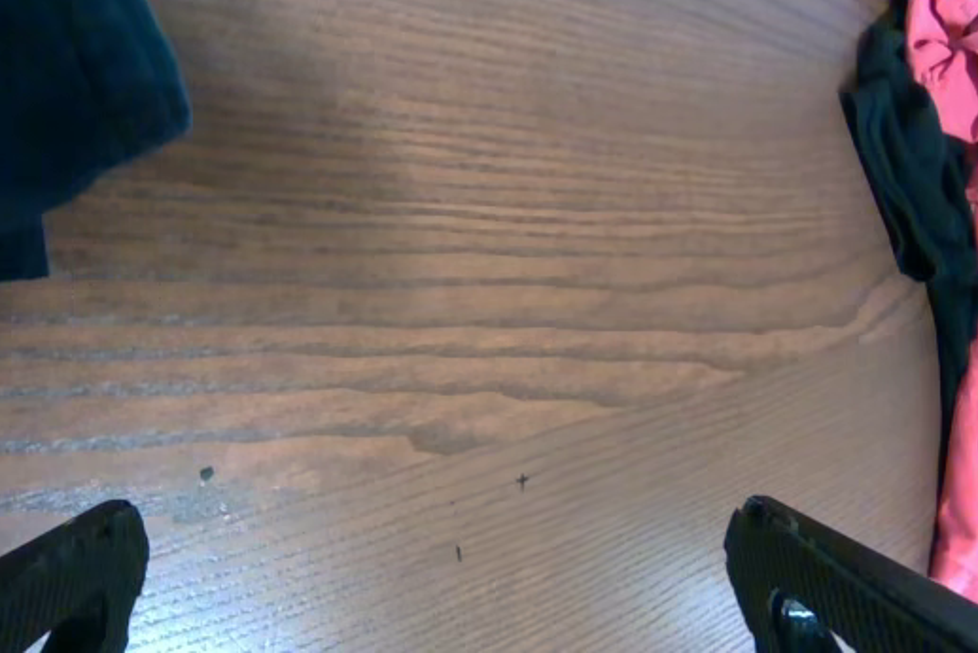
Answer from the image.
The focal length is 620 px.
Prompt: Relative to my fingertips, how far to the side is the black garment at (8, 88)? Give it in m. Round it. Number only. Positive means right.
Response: -0.05

